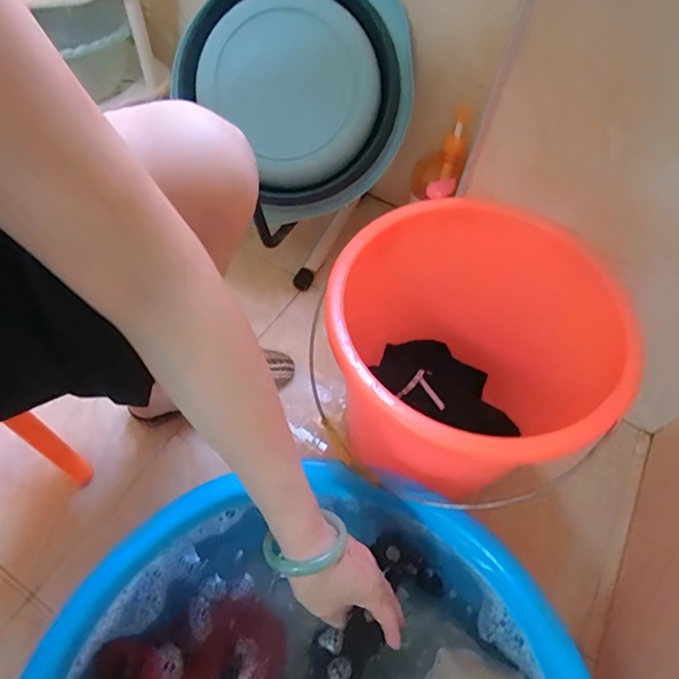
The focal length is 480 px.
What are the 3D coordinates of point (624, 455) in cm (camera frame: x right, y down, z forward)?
(43.9, 17.9, 74.4)

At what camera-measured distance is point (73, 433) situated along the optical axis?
690 millimetres

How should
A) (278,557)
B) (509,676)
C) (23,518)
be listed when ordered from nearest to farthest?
(278,557), (509,676), (23,518)

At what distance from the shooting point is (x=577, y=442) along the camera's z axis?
40.2 cm

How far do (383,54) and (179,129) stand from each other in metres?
0.459

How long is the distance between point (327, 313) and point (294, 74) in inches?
17.36

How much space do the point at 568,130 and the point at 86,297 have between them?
0.476 metres

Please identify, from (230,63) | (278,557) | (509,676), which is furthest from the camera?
(230,63)

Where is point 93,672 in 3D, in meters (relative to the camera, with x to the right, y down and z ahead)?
(-0.221, 0.299, 0.438)

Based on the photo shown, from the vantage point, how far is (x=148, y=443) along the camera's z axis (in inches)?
27.38

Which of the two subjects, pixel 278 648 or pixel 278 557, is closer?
pixel 278 557

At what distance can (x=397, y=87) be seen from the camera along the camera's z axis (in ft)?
2.297

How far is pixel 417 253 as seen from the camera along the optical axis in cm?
64.3

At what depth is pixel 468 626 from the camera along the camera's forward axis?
48.3cm

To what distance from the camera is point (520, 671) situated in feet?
1.497

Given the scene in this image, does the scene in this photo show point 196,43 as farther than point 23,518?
Yes

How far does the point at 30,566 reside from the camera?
0.608m

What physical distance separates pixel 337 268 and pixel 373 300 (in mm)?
205

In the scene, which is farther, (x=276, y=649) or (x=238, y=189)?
(x=276, y=649)

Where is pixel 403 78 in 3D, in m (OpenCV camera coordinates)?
(0.094, -0.381, 0.701)

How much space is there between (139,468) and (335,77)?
0.629 metres

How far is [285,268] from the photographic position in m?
0.888

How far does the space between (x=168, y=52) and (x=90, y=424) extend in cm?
79.1
